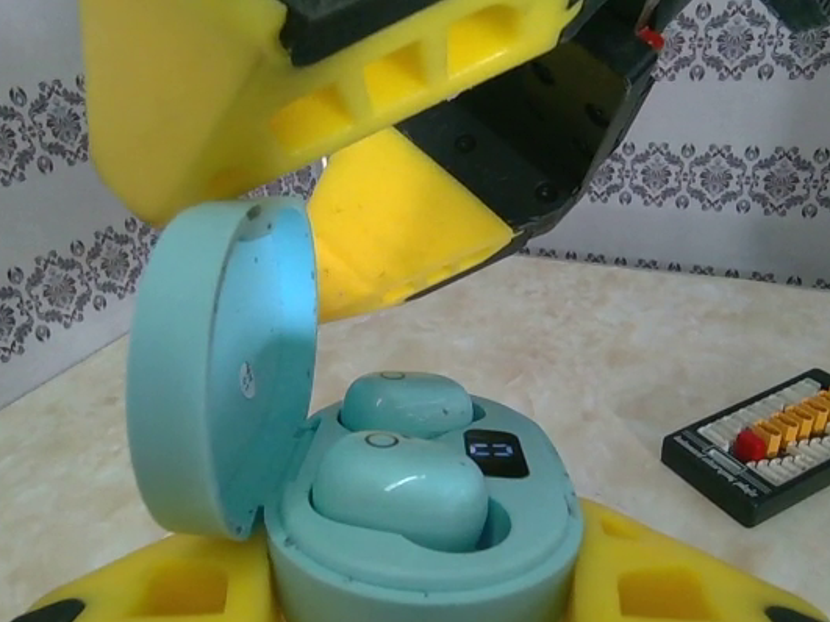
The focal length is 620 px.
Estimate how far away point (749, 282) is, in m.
0.582
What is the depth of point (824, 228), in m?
0.608
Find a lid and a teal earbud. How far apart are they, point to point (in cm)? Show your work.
Lid: at (255, 396), depth ≈ 8.5 cm
Teal earbud: at (411, 488), depth ≈ 6.8 cm
Gap across the image ≈ 2.3 cm
Depth gap = 8.5 - 6.8 = 1.7 cm
Distance = √(gap across the image² + depth gap²) = √(2.3² + 1.7²) = 2.9 cm
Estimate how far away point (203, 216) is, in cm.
6.6
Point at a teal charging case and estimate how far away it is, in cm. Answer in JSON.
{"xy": [404, 607], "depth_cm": 6.0}
